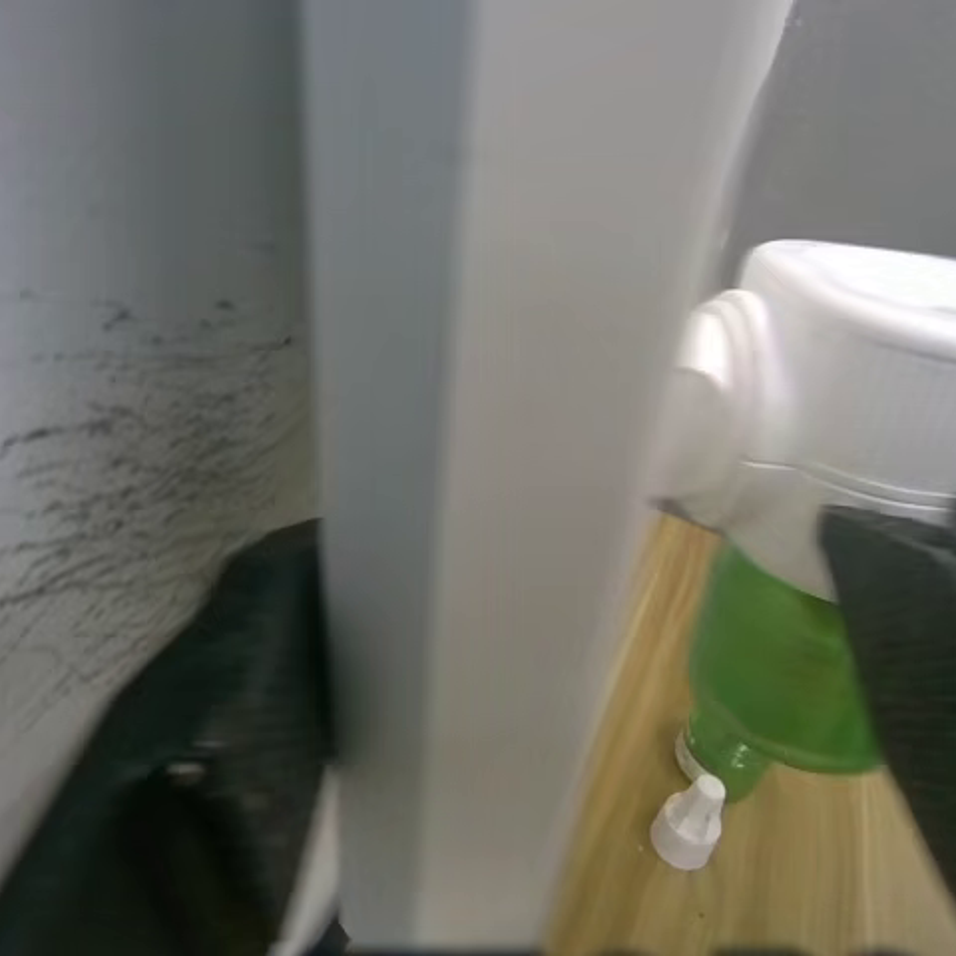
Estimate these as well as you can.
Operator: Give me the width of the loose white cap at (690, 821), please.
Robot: Approximately 2.7 cm
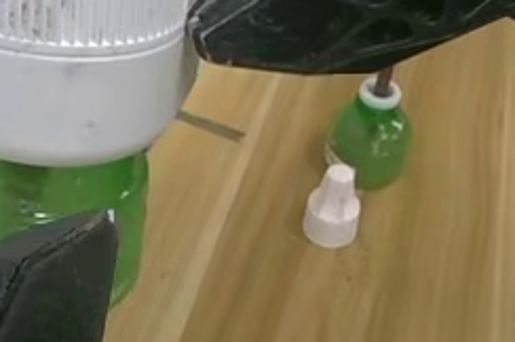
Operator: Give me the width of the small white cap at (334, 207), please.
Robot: Approximately 2.5 cm
